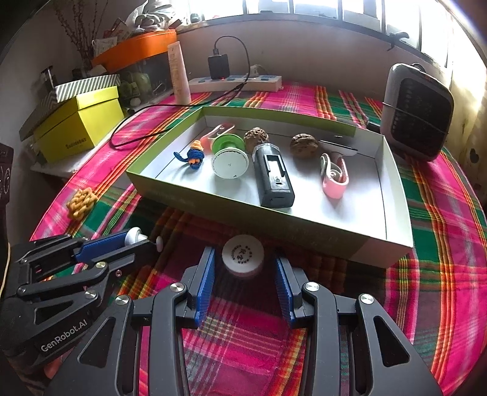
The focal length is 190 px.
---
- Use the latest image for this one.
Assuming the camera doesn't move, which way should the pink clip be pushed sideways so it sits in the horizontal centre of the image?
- left
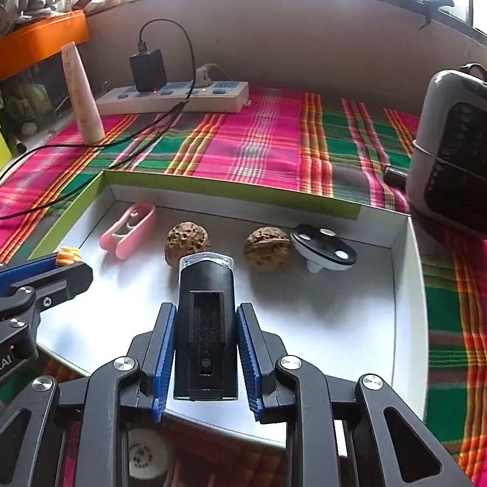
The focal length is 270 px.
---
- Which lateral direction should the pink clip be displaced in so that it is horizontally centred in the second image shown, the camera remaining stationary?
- right
